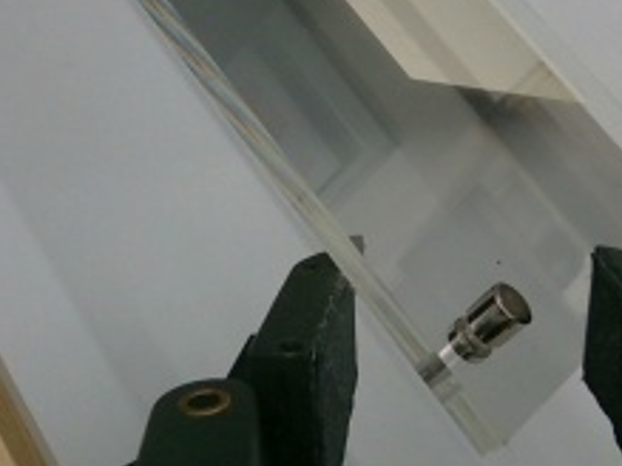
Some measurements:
<question>Quick one: depth of the spot at pixel (174, 271) (m)?</question>
<answer>0.167 meters.</answer>
<question>Judging from the image, how far is the spot at pixel (78, 191) from the spot at pixel (174, 271) (m)?</question>
<answer>0.033 meters.</answer>
<question>Estimate how far from the lens the spot at pixel (617, 38) is. Use m.</question>
<answer>0.330 meters.</answer>
<question>Which one is less deep in the scene, the spot at pixel (166, 336) or the spot at pixel (134, 7)?</question>
<answer>The spot at pixel (166, 336).</answer>
